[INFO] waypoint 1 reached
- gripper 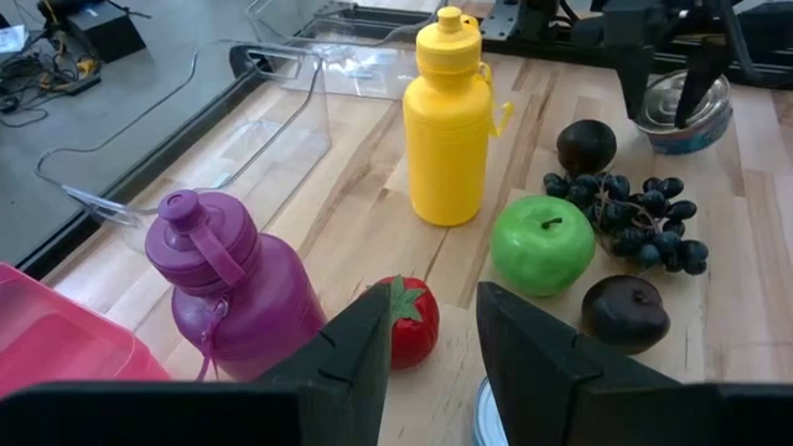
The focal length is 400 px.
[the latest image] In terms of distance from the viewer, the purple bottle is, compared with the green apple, closer.
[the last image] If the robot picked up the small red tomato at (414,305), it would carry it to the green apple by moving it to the right in the frame.
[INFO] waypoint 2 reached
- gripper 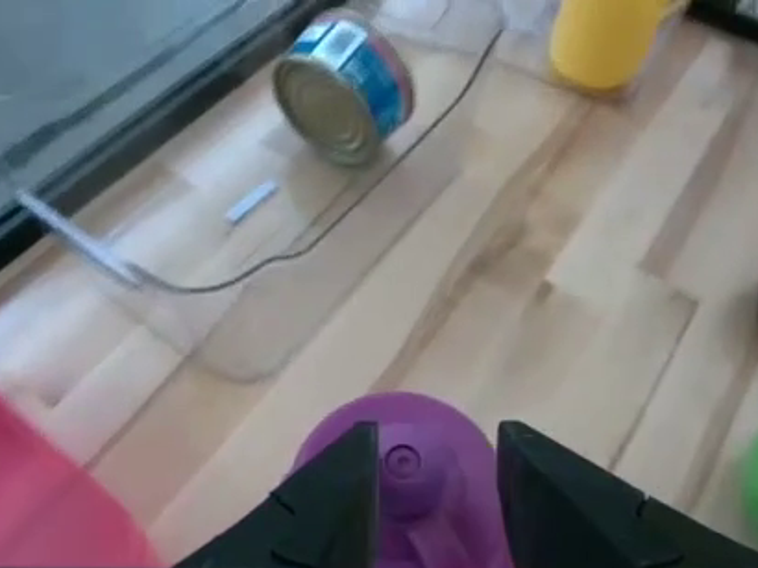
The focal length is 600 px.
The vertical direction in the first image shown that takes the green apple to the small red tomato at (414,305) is down.
